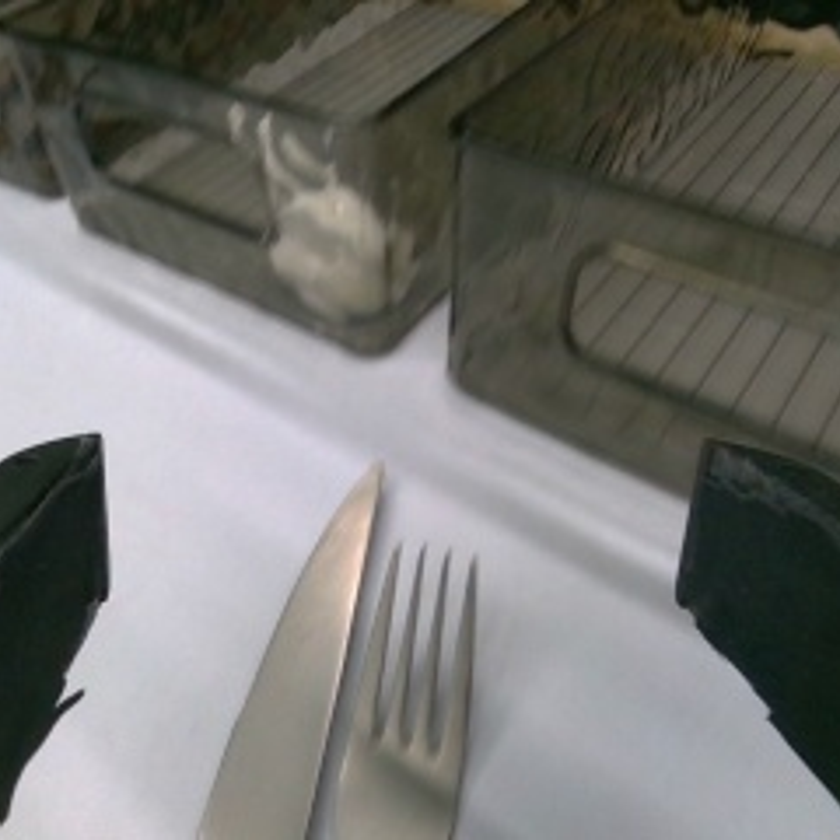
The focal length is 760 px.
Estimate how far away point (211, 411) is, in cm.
22.4
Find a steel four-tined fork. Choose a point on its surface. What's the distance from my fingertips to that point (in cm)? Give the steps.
Where the fingertips would meet: pixel (377, 464), depth ≈ 11.2 cm
Steel four-tined fork: pixel (407, 736), depth ≈ 15.5 cm
Forward = object depth - fingertip depth = 15.5 - 11.2 = 4.3 cm
Right of the fingertips ≈ 1.0 cm
Down from the fingertips ≈ 5.8 cm
Total distance = √(forward² + right² + down²) = √(4.3² + 1.0² + 5.8²) = 7.3 cm
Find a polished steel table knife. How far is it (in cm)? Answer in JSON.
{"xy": [260, 806], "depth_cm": 14.9}
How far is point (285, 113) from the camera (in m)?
0.185
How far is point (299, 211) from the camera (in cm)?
20.6
